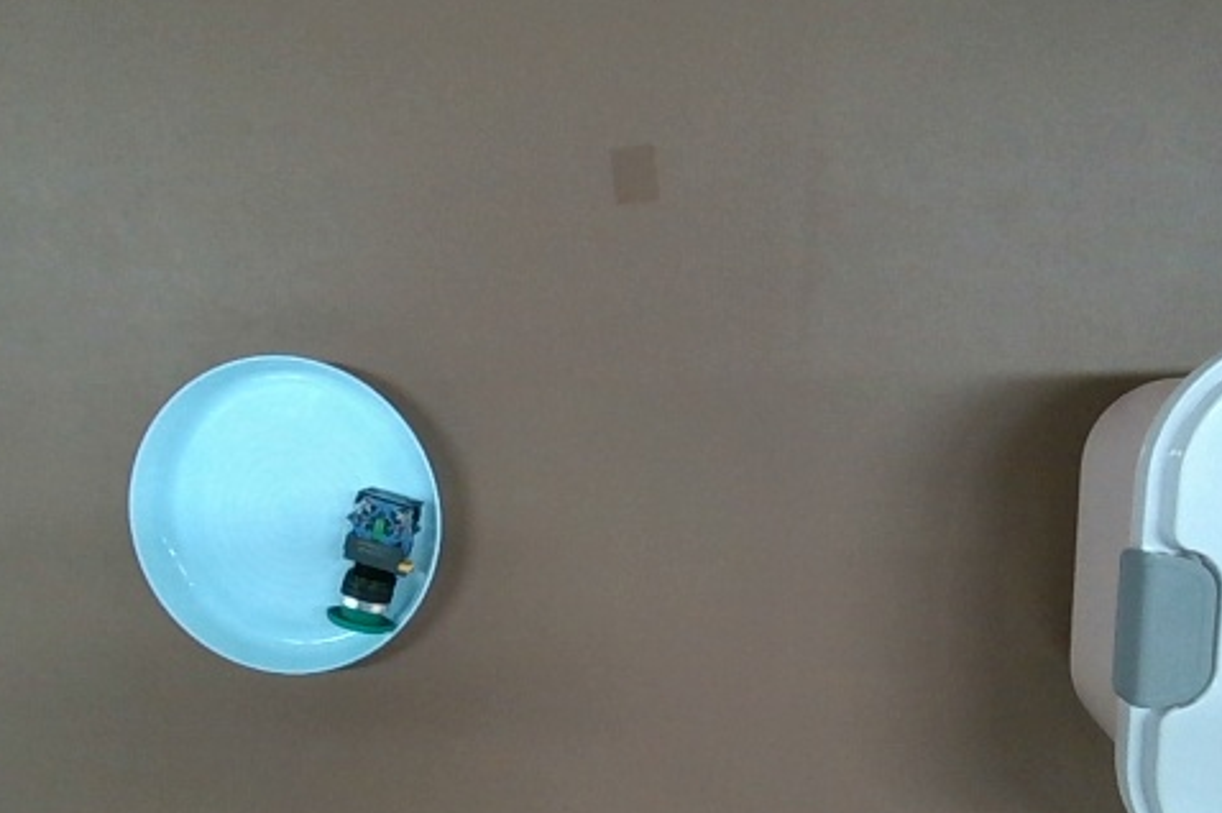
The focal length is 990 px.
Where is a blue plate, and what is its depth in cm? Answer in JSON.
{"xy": [256, 456], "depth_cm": 57.5}
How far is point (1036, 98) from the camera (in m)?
0.505
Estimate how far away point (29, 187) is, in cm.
56.3
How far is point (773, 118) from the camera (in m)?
0.519
